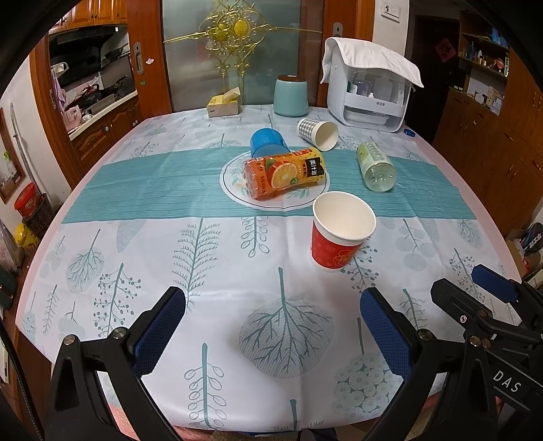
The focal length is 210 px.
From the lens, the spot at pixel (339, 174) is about 382 mm away.
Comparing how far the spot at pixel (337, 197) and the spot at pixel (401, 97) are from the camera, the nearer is the spot at pixel (337, 197).
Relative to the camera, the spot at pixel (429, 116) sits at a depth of 1433 mm.
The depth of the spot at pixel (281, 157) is 302 mm.
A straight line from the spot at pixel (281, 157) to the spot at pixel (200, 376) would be 303 mm long.
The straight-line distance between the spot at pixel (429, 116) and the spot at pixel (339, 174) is 2112 mm.
